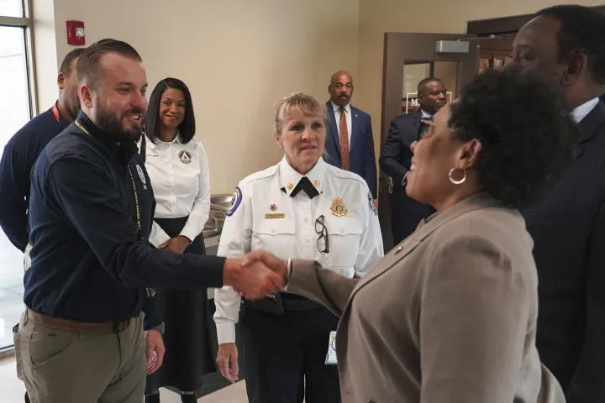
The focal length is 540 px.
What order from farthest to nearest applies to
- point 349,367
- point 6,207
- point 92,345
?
point 6,207 → point 92,345 → point 349,367

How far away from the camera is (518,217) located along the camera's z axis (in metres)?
1.01

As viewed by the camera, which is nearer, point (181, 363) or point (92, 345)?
point (92, 345)

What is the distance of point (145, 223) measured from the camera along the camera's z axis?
1760 mm

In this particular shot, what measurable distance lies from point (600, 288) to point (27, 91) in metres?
3.52

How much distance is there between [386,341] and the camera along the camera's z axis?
3.37ft

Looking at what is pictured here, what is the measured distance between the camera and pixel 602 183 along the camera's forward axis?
1201 mm

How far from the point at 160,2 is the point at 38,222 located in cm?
288

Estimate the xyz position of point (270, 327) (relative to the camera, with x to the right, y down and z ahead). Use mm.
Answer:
(-107, 420, 1792)

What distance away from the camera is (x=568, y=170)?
4.11 ft

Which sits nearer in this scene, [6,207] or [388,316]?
[388,316]

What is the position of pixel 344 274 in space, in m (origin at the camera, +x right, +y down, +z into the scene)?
(0.15, 0.25, 1.87)

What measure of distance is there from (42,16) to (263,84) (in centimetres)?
193

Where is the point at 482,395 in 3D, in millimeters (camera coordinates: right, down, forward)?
(296, 319, 888)

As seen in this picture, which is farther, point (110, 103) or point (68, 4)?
point (68, 4)

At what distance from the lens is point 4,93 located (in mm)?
3473

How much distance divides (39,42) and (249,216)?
7.93 ft

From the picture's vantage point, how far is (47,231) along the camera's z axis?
1508 millimetres

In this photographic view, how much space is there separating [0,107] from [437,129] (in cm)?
330

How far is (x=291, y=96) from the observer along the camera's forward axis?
2041mm

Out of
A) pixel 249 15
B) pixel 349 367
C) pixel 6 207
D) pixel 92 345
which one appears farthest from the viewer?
pixel 249 15

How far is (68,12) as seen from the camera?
3416 mm

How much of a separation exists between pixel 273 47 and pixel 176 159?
7.51 ft
